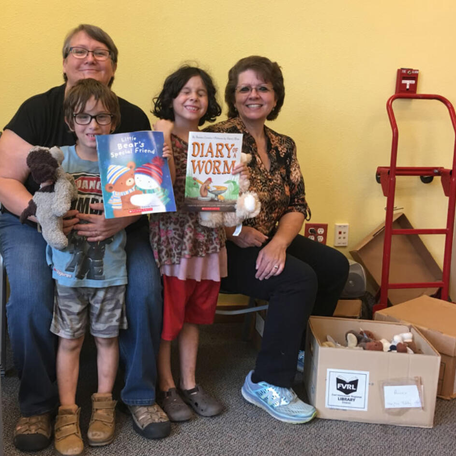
depth to pixel x=275, y=308:
7.7 feet
the cardboard box at x=369, y=376 distance from lens:
7.5 feet
the small plush toy at x=50, y=193 depth:
6.8 feet
more distant: the white running sneaker at x=277, y=401 or the red hand truck at x=389, y=193:
The red hand truck
far object the picture book with worm cover at x=212, y=172 vs pixel x=284, y=218:
Pixel x=284, y=218
dist the small plush toy at x=50, y=193 to the blue book cover at x=134, y=174:
0.9 feet
